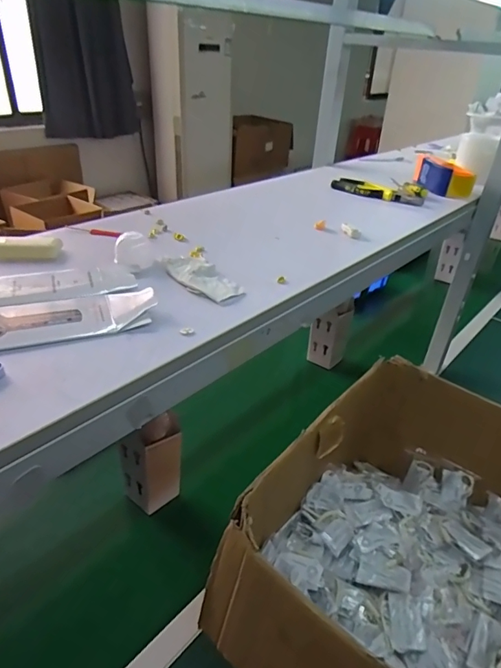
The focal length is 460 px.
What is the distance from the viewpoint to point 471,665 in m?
0.57

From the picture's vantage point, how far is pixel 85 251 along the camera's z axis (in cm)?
65.4

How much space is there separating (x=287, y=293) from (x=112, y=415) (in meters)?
0.27

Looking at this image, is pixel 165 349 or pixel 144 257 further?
pixel 144 257

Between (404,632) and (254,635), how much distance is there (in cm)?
21.0

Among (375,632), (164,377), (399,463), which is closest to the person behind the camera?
(164,377)

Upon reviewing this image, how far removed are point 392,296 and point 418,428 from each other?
1.11 m

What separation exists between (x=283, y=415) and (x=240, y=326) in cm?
76.4

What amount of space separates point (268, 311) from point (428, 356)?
34.03 inches

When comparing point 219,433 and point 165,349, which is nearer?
point 165,349

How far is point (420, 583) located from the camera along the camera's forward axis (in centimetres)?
63.7

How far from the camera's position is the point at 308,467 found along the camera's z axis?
695 millimetres

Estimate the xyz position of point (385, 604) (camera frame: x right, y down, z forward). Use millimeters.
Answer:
(185, 371, 615)

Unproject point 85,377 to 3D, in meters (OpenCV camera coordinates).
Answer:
(-0.150, 0.040, 0.418)

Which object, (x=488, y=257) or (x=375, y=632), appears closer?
(x=375, y=632)

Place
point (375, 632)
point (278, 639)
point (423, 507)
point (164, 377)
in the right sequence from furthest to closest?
point (423, 507) > point (375, 632) > point (278, 639) > point (164, 377)

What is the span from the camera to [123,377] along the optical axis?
1.392ft

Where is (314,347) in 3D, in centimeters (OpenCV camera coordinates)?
(17.7, 3.9, 125.8)

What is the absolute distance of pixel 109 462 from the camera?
86.9 centimetres

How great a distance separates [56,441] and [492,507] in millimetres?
711

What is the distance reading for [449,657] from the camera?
1.828 ft

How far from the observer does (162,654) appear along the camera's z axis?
64.4cm

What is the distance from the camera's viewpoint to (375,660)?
40.0 cm
